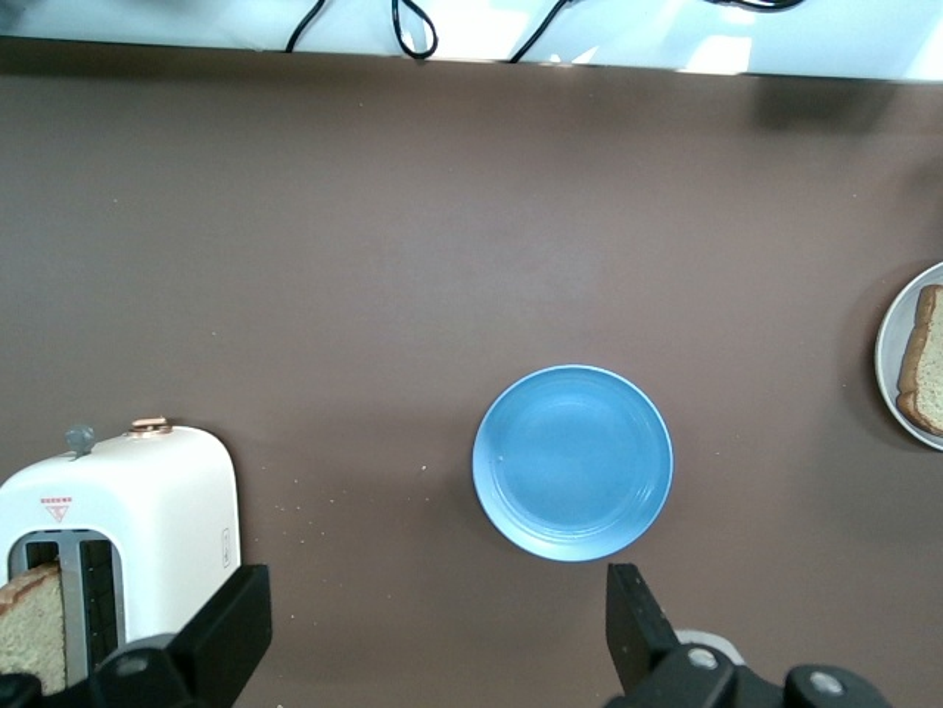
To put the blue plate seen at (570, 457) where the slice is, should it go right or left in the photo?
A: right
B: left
A

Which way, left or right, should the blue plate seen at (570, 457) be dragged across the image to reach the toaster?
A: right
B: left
B

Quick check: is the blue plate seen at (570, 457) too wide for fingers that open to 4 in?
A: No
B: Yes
B

